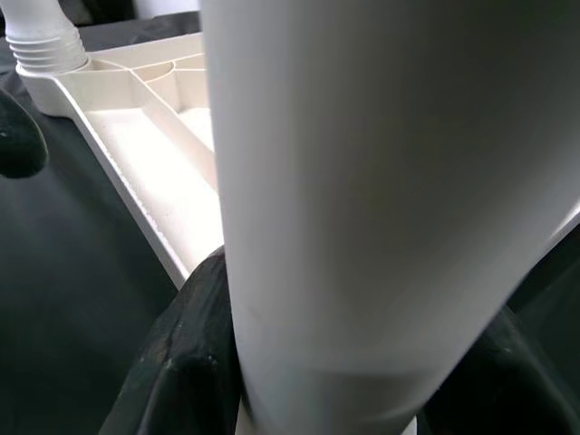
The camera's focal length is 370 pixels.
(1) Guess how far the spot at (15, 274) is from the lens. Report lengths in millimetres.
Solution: Approx. 217 millimetres
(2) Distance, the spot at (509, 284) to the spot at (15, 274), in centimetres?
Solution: Approx. 25.4 centimetres
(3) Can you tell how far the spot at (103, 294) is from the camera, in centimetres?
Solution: Approx. 20.8 centimetres
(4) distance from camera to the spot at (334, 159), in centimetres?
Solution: Approx. 4.6 centimetres
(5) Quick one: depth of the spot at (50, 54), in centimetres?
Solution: Approx. 34.4 centimetres
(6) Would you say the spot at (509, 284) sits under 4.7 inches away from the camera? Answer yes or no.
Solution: Yes
